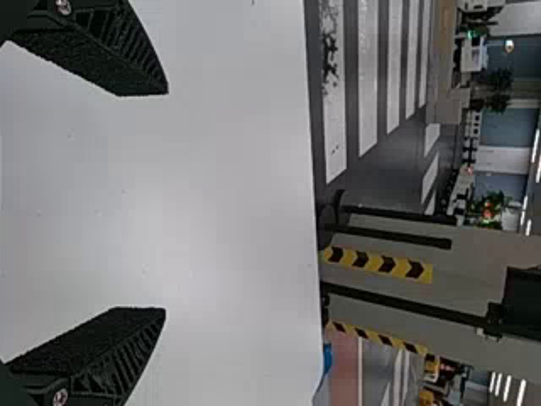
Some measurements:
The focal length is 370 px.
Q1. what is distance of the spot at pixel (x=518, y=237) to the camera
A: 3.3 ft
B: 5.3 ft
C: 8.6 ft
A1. C: 8.6 ft

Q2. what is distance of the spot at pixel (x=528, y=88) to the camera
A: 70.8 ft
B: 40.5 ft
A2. B: 40.5 ft

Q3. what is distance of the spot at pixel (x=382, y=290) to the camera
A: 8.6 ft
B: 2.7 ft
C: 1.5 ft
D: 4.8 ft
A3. A: 8.6 ft

